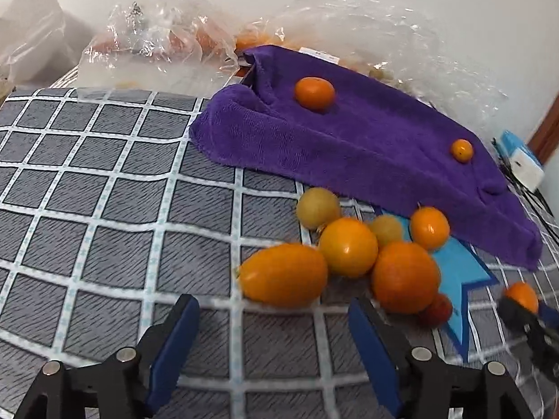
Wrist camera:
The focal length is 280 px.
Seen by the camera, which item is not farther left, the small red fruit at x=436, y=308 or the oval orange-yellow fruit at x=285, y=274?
The small red fruit.
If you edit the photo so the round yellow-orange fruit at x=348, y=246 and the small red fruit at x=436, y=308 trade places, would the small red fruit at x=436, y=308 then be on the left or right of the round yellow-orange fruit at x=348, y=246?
Left.
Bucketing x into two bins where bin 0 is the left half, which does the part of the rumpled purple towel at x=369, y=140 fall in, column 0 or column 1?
Column 1.
